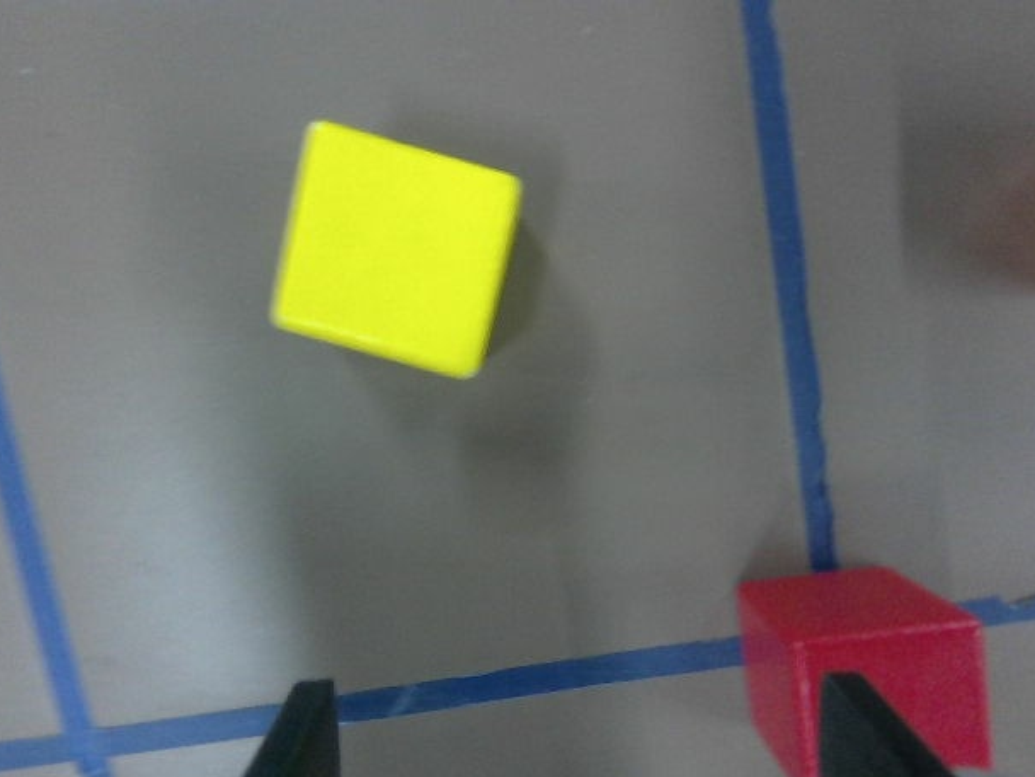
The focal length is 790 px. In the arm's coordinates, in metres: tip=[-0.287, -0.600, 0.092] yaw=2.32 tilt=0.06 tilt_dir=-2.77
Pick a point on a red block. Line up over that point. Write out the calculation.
Red block: pixel (870, 622)
Spot straight below the gripper: (546, 579)
Offset right in the image ≈ 0.083 m
Offset up in the image ≈ -0.002 m
Image right, in the arm's axes = (cos(yaw), sin(yaw)) = (cos(2.32), sin(2.32)) = (-0.681, 0.732)
Image up, in the arm's axes = (-sin(yaw), cos(yaw)) = (-0.732, -0.681)
Move = offset right × image right + offset up × image up = 0.083 × (-0.681, 0.732) + (-0.002) × (-0.732, -0.681) = (-0.055, 0.062) m
Goal = tip + move = (-0.287, -0.600) + (-0.055, 0.062) = (-0.342, -0.538) m
Length of the move = √((-0.055)² + 0.062²) = 0.083 m
Lined up before the move (within 0.02 m)? 0.083 ≥ 0.02, so no
